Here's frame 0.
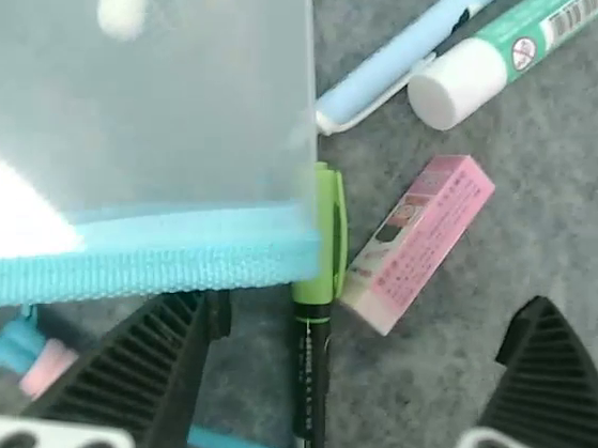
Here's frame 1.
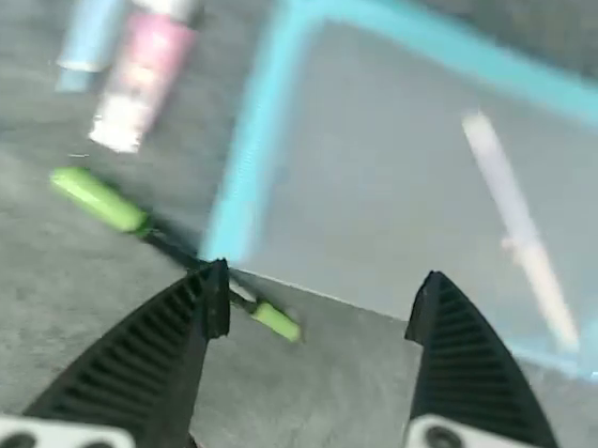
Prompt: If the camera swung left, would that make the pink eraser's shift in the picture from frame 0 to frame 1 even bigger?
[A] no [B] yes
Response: [A]

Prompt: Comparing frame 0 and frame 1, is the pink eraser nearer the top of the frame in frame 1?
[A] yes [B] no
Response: [A]

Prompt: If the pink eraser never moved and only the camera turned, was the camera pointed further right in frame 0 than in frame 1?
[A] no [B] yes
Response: [A]

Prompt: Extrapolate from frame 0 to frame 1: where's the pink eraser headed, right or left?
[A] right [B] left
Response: [B]

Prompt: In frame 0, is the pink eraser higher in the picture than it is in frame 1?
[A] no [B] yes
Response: [A]

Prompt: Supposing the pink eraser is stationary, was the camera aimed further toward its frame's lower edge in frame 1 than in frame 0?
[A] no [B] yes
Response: [B]

